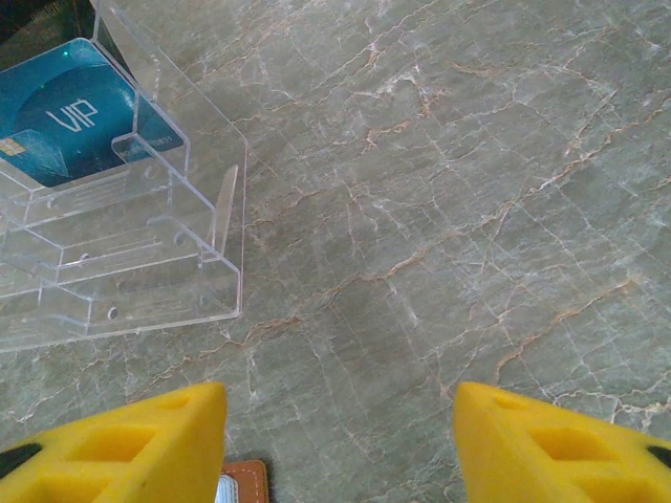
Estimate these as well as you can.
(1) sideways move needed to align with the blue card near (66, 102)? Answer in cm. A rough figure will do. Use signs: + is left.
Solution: 11
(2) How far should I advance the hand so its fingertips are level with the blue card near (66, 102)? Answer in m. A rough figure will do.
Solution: 0.10
